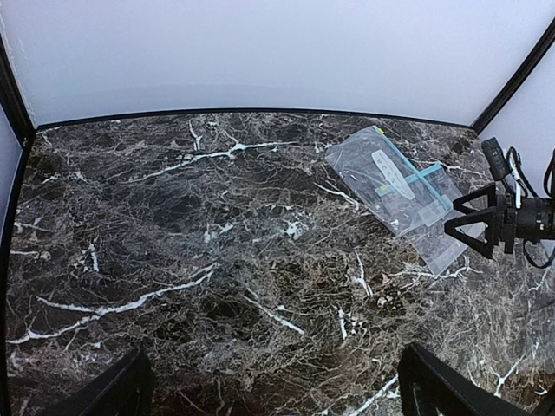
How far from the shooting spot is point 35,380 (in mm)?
221

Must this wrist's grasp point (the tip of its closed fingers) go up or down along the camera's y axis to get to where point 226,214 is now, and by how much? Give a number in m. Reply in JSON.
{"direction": "up", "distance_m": 0.047}

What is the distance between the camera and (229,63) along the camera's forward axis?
1.497 ft

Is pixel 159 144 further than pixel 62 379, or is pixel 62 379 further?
pixel 159 144

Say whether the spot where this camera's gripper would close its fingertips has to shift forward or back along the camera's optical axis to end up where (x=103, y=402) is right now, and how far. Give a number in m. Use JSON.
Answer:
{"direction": "back", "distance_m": 0.030}

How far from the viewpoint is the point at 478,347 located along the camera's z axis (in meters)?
0.365

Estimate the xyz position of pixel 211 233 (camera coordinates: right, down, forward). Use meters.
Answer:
(-0.075, 0.031, 0.376)

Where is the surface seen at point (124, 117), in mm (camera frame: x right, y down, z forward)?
(-248, -157, 450)

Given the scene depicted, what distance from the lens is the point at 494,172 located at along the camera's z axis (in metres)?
0.305

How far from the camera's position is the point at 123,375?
77 mm

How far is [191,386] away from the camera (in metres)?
0.272

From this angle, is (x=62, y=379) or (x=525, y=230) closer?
(x=62, y=379)

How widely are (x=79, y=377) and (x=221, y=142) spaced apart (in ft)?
1.273

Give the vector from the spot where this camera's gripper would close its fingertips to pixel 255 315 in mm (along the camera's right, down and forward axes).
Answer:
(-19, 69, 241)

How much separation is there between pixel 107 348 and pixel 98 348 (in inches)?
0.42

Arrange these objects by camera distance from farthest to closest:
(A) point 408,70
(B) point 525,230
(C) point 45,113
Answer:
(A) point 408,70 → (C) point 45,113 → (B) point 525,230

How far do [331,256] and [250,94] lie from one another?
0.326m

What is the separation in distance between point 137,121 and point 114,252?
0.234 meters

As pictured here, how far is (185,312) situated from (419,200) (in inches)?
17.17

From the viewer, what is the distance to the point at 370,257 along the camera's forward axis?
0.411m

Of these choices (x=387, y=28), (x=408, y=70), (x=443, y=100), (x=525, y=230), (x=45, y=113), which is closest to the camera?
(x=525, y=230)

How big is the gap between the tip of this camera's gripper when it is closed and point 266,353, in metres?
0.244

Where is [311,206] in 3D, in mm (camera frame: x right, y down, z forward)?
(62, -4, 437)

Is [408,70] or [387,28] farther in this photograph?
[408,70]

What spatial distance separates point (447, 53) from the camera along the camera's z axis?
0.524m

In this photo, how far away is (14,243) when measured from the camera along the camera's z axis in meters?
0.294

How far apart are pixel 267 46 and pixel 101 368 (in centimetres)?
51.3
